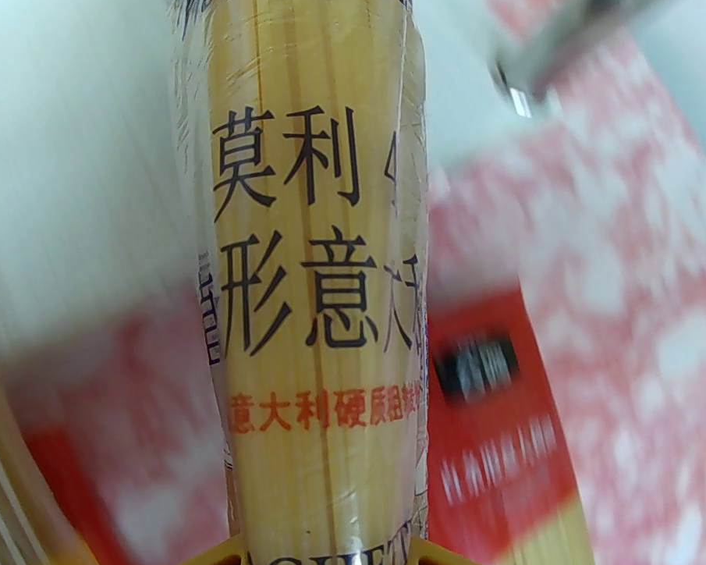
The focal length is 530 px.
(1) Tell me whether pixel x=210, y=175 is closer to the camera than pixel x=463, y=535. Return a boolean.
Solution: true
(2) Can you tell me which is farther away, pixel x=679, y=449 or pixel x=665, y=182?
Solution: pixel x=665, y=182
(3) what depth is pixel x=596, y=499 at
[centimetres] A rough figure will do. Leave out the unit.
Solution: 24
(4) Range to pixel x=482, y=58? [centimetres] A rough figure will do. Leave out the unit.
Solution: 21
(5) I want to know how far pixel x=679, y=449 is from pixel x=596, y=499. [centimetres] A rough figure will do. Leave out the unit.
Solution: 9
